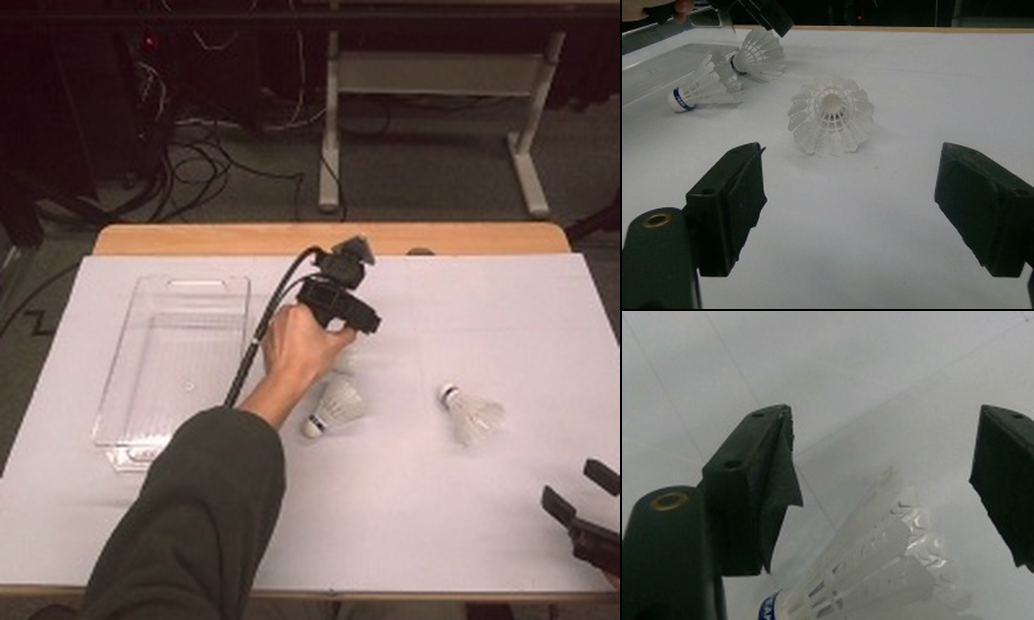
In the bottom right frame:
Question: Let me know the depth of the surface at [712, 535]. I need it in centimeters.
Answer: 7.7 cm

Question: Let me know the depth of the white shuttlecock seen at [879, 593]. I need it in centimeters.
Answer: 9.7 cm

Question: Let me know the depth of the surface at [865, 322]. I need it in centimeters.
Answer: 15.8 cm

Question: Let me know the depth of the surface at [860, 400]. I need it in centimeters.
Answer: 15.5 cm

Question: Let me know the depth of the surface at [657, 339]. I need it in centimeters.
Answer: 16.1 cm

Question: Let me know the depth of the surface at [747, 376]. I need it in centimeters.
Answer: 15.7 cm

